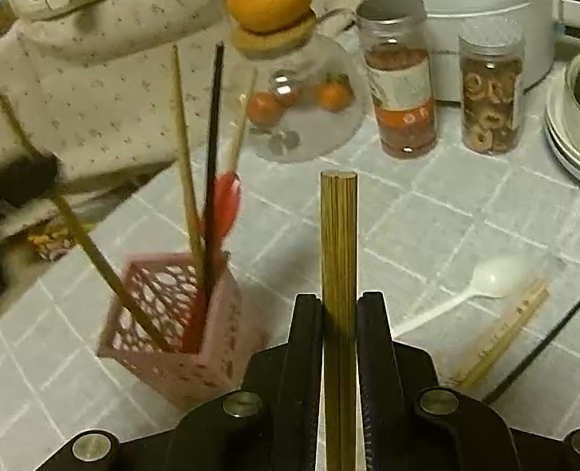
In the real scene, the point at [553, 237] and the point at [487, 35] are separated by eighteen centimetres, point to point.
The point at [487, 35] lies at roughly thirty-five centimetres from the camera.
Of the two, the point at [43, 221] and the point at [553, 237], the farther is the point at [43, 221].
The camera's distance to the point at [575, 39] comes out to fifty centimetres.
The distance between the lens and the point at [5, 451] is thirty-six centimetres.
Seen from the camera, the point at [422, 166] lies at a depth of forty-four centimetres.
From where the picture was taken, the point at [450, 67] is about forty-two centimetres away.
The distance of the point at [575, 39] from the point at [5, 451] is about seventy-seven centimetres.
